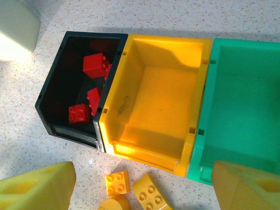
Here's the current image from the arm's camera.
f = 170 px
* **the yellow bin at <157, 96> lateral position vs fingertips:** right 27 mm
* **TCP lateral offset to the green bin at <245, 100>:** right 156 mm
* **the black bin at <72, 87> lateral offset:** left 132 mm
